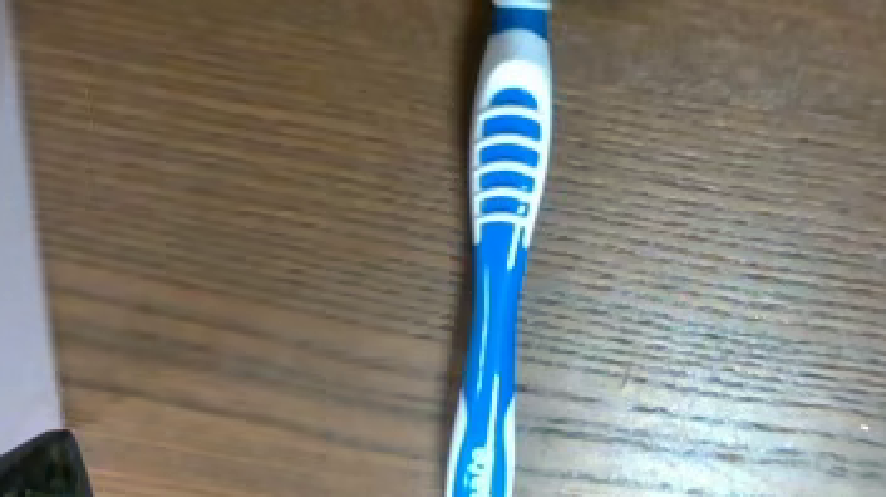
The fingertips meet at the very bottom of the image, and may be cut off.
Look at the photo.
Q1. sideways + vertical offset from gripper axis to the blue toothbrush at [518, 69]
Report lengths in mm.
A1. Right: 6 millimeters and up: 32 millimeters.

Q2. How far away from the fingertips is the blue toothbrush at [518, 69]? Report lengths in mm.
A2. Roughly 65 millimeters.

